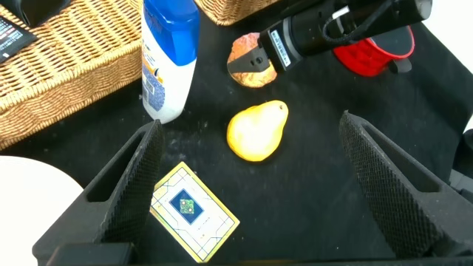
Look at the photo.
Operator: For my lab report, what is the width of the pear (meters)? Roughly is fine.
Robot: The physical width of the pear comes out to 0.06 m.
